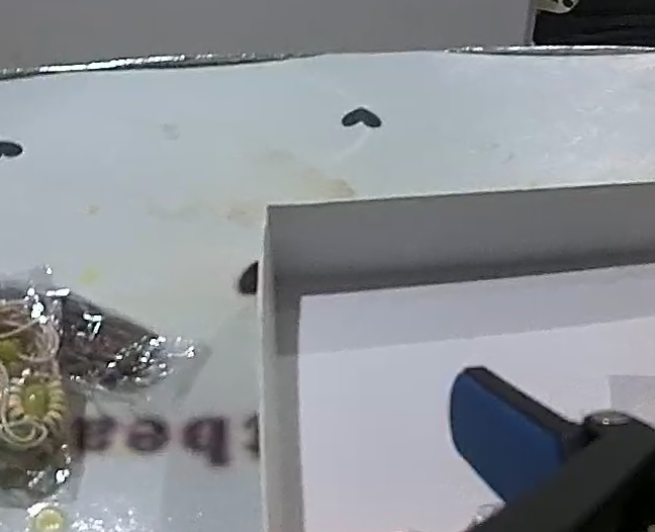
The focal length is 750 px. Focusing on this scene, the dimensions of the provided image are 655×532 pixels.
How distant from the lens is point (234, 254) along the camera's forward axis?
0.428 meters

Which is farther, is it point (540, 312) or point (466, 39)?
point (466, 39)

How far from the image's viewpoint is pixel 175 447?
33.3 cm

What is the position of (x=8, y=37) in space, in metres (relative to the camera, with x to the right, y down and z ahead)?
(-0.541, -0.387, 1.160)

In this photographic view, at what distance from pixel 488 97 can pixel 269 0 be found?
0.722 m

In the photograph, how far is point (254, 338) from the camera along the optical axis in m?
0.383

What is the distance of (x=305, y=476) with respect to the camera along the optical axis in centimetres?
32.2

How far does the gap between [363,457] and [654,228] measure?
0.222 m

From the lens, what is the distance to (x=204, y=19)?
3.888 feet

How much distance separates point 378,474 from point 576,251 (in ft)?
0.596

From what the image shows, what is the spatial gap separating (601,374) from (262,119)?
0.972ft

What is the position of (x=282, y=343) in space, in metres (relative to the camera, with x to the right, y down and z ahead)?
(-0.022, 0.039, 0.378)

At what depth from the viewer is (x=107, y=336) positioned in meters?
0.358

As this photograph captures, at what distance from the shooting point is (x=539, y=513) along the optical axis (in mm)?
73

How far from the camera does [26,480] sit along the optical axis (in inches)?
12.27

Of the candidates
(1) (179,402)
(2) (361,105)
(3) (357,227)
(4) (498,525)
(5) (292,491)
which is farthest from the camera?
(2) (361,105)

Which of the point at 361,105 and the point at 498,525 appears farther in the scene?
the point at 361,105

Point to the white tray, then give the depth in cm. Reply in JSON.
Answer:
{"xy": [510, 220], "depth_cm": 40.2}
